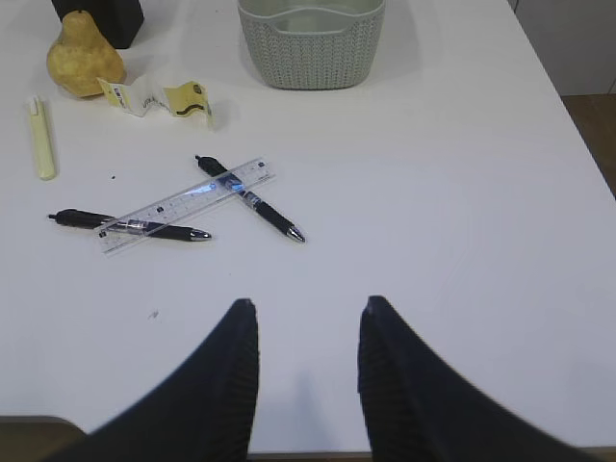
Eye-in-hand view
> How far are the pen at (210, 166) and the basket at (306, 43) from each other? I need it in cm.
15.3 cm
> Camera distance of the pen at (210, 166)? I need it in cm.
44.4 cm
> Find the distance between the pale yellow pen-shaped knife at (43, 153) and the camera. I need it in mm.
468 mm
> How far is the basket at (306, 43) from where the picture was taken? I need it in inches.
18.3 in
